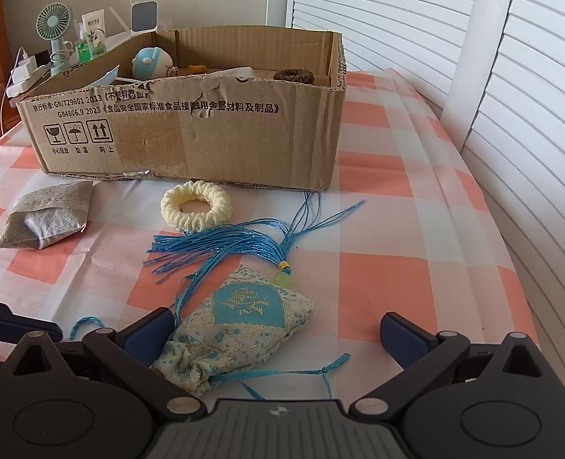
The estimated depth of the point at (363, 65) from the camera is fifty-six centimetres.
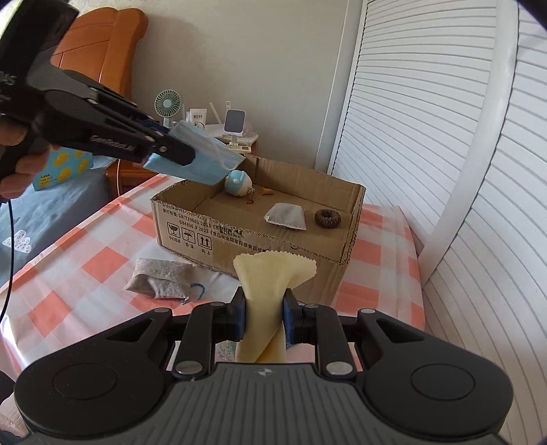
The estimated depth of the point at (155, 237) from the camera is thirty-seven centimetres.
